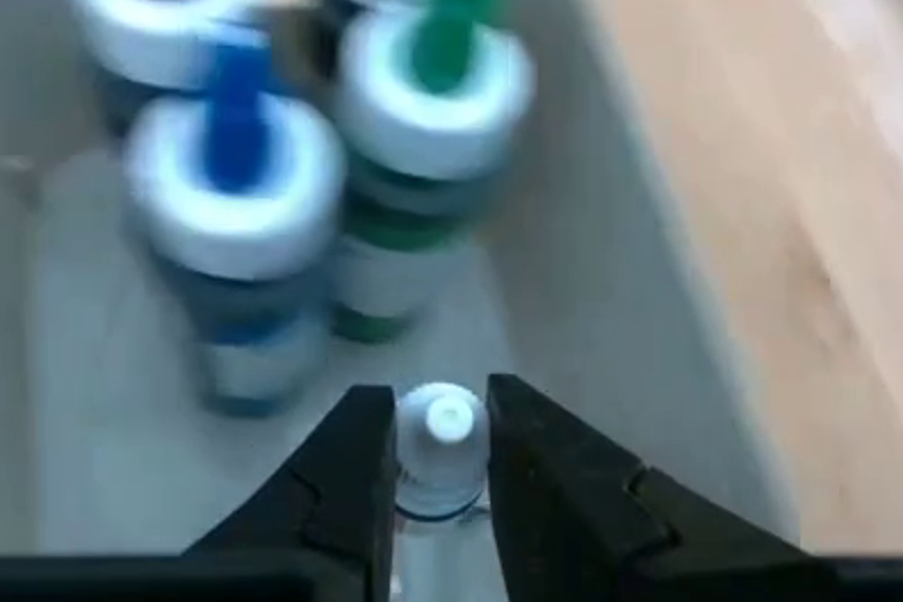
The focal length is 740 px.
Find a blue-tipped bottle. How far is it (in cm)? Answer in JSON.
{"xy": [233, 160], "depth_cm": 10.4}
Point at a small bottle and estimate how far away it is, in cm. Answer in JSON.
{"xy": [436, 92], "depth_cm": 11.5}
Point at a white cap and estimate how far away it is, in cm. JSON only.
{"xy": [441, 411], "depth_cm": 9.7}
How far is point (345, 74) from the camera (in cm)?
12.0
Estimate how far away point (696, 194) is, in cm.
23.8
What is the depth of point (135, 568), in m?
0.035
